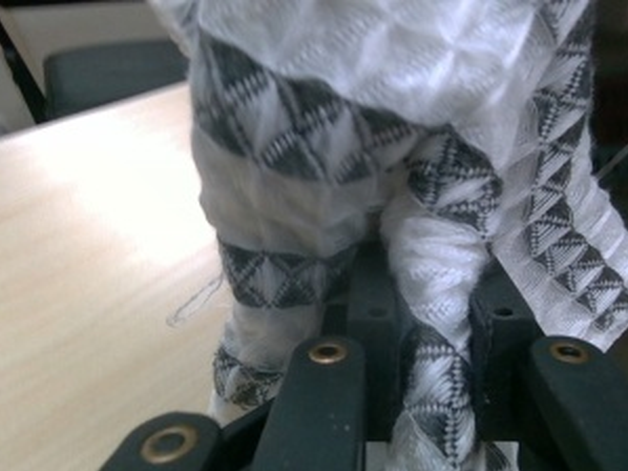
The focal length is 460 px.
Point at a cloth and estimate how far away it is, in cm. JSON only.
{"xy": [393, 108], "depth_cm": 7.3}
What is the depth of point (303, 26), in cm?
7.1
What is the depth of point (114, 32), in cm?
115.0
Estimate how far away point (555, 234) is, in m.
0.105
